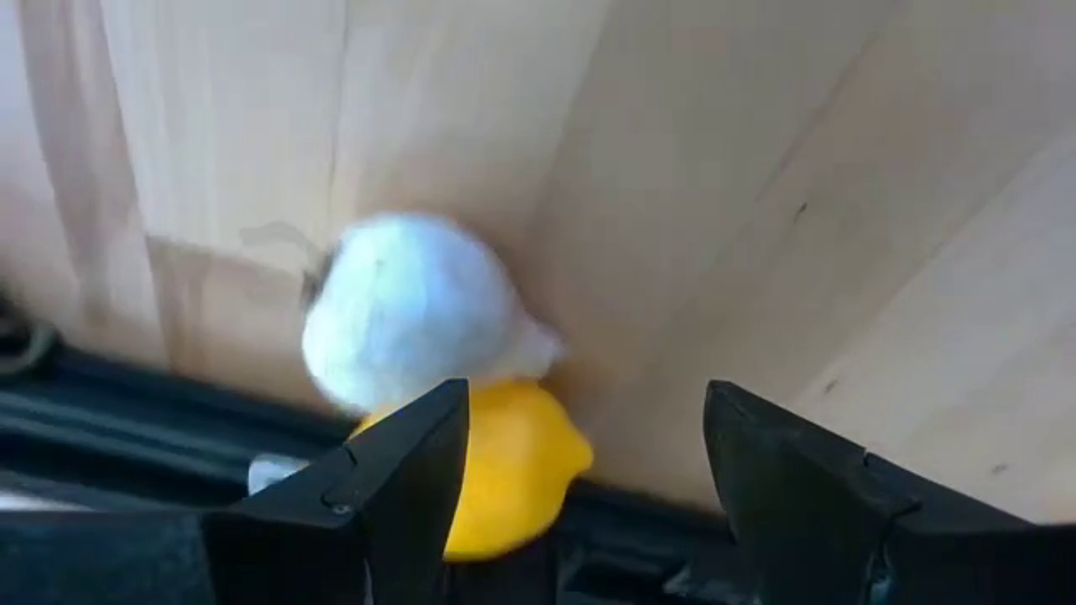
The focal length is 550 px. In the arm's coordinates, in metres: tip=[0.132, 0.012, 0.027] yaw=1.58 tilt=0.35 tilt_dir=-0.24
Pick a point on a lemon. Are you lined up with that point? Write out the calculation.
Lemon: pixel (503, 462)
Where the gripper would land: (596, 275)
Gap right in the image ≈ -0.020 m
Gap up in the image ≈ -0.032 m
Image right, in the arm's axes = (cos(yaw), sin(yaw)) = (cos(1.58), sin(1.58)) = (-0.009, 1.000)
Image up, in the arm's axes = (-sin(yaw), cos(yaw)) = (-1.000, -0.009)
Move = gap right * image right + gap up * image up = -0.020 * (-0.009, 1.000) + (-0.032) * (-1.000, -0.009) = (0.032, -0.020) m
New position = tip + move = (0.132, 0.012) + (0.032, -0.020) = (0.164, -0.008) m
Distance to move = sqrt(0.032^2 + (-0.020)^2) = 0.038 m
Lined up (within 0.02 m)? 0.038 >= 0.02, so no
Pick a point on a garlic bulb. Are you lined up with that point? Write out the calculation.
Garlic bulb: pixel (412, 311)
Where the gripper would land: (596, 275)
Gap right in the image ≈ -0.035 m
Gap up in the image ≈ 0.018 m, ignoring height (the point only appears below the landing spot because of the viewpoint)
Image right, in the arm's axes = (cos(yaw), sin(yaw)) = (cos(1.58), sin(1.58)) = (-0.009, 1.000)
Image up, in the arm's axes = (-sin(yaw), cos(yaw)) = (-1.000, -0.009)
Move = gap right * image right + gap up * image up = -0.035 * (-0.009, 1.000) + 0.018 * (-1.000, -0.009) = (-0.018, -0.035) m
New position = tip + move = (0.132, 0.012) + (-0.018, -0.035) = (0.114, -0.023) m
Distance to move = sqrt((-0.018)^2 + (-0.035)^2) = 0.039 m
Lined up (within 0.02 m)? 0.039 >= 0.02, so no
